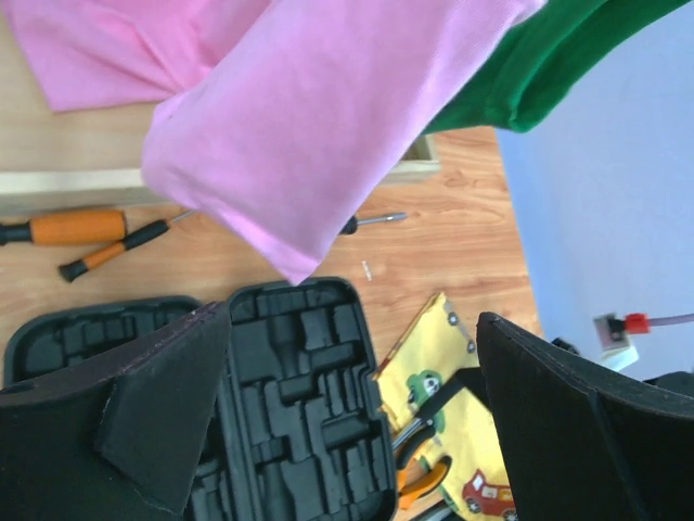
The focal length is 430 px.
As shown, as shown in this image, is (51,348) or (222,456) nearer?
(51,348)

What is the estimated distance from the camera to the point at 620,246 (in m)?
0.699

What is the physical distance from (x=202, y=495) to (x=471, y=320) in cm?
42.4

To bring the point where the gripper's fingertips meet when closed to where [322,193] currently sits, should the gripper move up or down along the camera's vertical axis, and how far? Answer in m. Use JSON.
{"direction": "up", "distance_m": 0.050}

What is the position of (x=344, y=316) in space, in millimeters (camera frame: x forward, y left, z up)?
(437, 10, -54)

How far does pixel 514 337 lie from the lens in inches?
4.50

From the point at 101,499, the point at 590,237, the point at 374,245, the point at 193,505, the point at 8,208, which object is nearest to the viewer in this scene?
the point at 101,499

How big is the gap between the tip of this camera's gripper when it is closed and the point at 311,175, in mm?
67

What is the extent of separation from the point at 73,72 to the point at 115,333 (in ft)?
0.730

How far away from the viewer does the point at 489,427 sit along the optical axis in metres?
0.586

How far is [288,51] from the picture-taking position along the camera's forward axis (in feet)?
0.500

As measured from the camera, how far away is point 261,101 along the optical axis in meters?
0.169

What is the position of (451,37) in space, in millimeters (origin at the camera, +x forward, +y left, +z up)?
(121, -28, 66)

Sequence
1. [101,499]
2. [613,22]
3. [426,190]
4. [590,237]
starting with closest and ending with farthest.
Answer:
1. [101,499]
2. [613,22]
3. [426,190]
4. [590,237]

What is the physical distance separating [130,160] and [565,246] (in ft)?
2.317

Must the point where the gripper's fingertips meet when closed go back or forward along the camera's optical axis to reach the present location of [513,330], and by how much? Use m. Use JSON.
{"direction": "back", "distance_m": 0.031}

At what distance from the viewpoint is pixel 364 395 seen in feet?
1.397

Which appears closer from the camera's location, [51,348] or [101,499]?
[101,499]

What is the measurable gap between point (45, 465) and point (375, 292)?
0.472 m

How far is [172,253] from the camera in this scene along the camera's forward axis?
15.22 inches

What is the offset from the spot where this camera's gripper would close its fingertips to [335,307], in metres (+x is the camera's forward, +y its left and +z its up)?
(0.286, 0.018, -0.026)

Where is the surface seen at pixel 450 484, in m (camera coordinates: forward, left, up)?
(0.523, -0.120, -0.274)

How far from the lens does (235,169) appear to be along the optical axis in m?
0.198

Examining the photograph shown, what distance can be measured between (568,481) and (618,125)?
0.773m

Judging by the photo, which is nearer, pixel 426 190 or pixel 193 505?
pixel 193 505

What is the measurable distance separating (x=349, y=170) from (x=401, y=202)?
0.430 m

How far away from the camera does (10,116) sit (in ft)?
1.073
